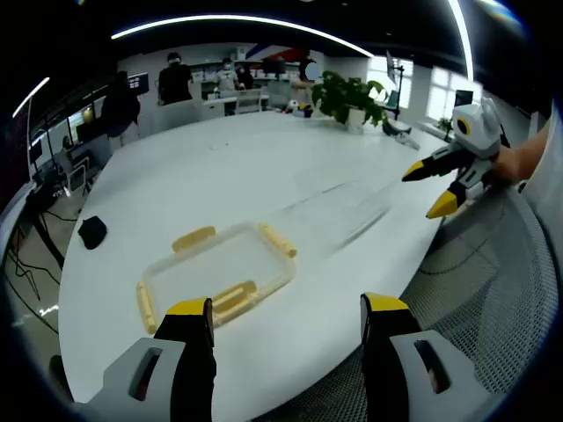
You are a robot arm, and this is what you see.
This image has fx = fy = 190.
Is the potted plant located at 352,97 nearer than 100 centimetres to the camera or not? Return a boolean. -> True
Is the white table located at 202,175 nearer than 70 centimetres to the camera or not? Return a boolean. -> True
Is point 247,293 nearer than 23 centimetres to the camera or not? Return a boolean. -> True
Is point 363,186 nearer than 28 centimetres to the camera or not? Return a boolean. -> False
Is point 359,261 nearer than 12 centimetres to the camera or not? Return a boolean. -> False
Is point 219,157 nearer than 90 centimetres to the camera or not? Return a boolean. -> True
